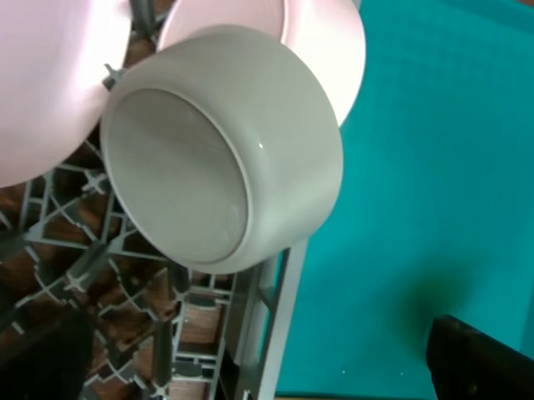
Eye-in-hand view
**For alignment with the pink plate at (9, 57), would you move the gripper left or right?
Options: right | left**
left

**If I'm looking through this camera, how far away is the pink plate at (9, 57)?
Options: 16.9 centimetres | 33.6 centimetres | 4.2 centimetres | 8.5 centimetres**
16.9 centimetres

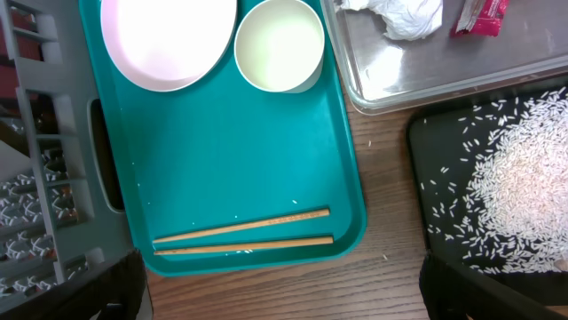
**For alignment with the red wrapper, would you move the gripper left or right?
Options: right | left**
right

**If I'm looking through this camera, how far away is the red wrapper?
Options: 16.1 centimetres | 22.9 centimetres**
22.9 centimetres

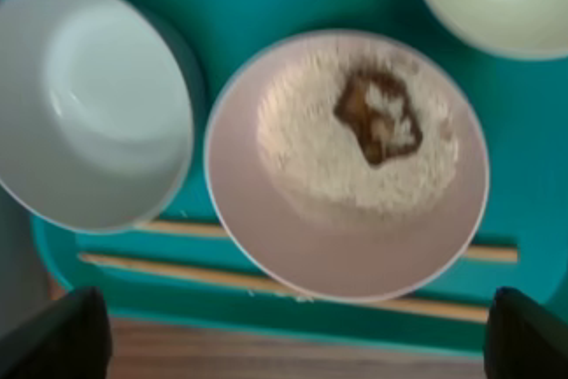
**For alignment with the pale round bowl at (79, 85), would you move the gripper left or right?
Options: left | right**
left

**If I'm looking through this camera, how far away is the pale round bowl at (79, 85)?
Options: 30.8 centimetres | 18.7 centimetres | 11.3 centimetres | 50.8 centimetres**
30.8 centimetres

